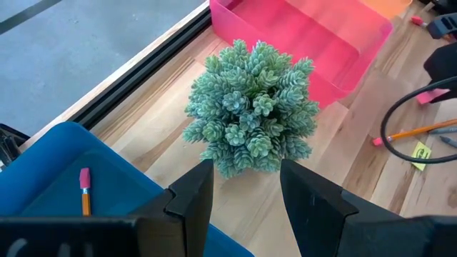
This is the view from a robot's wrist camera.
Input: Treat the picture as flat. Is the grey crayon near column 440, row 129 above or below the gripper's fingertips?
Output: The grey crayon near column 440, row 129 appears above the gripper's fingertips in the picture.
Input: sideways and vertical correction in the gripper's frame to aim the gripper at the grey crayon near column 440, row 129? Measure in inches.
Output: You'd move 13.5in right and 2.9in down.
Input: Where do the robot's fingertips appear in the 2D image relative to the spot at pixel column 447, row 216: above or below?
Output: The robot's fingertips appear above the spot at pixel column 447, row 216 in the 2D image.
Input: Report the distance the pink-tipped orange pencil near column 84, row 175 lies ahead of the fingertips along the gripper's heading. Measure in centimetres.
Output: 14.3cm.
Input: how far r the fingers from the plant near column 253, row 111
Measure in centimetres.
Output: 10.3cm, roughly.
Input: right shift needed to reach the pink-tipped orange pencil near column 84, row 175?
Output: No.
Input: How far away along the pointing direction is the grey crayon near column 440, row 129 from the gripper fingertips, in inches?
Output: Around 10.6in forward.
